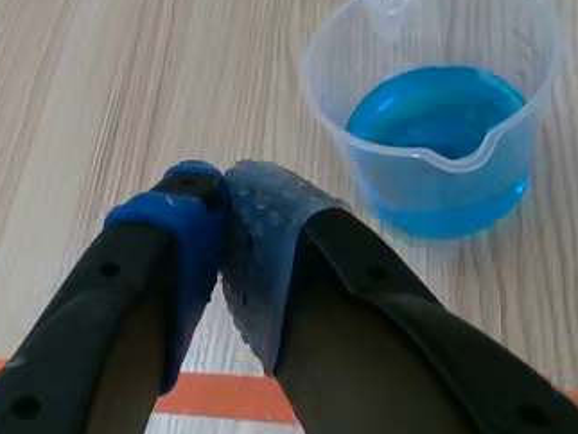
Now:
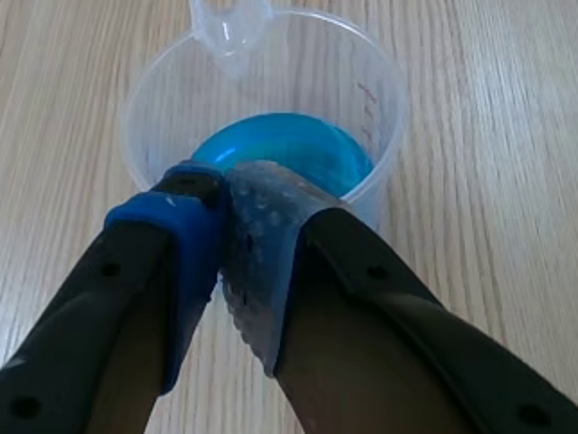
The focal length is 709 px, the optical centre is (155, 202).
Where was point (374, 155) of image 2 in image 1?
[527, 97]
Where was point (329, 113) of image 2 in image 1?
[485, 61]
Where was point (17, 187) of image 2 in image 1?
[193, 145]
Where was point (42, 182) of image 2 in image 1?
[215, 139]
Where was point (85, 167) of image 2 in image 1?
[254, 126]
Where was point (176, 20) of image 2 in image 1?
out of view
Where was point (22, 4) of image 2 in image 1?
out of view
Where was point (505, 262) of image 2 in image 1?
out of view
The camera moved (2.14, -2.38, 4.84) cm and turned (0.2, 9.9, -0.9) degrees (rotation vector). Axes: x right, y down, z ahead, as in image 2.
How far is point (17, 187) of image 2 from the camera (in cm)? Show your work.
Match in image 1: (193, 145)
Lens distortion: small
Without the rotation = (193, 145) rotated by (-0.2, -9.9, 0.9) degrees = (71, 147)
Shift in x = 71 - 17 = 54 px
Pixels from centre = 71 - 155 = -84 px
Depth = (focal length × move right - pixels from centre × move ahead) / shift = (709 × 2.14 - (-84) × 4.84) / 54 = (1517.26 - (-406.56)) / 54 = 1923.82 / 54 = 35.6 cm
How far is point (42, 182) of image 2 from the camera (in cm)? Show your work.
Match in image 1: (215, 139)
Lens distortion: small
Without the rotation = (215, 139) rotated by (-0.2, -9.9, 0.9) degrees = (93, 141)
Shift in x = 93 - 42 = 51 px
Pixels from centre = 93 - 155 = -62 px
Depth = (focal length × move right - pixels from centre × move ahead) / shift = (709 × 2.14 - (-62) × 4.84) / 51 = (1517.26 - (-300.08)) / 51 = 1817.34 / 51 = 35.6 cm
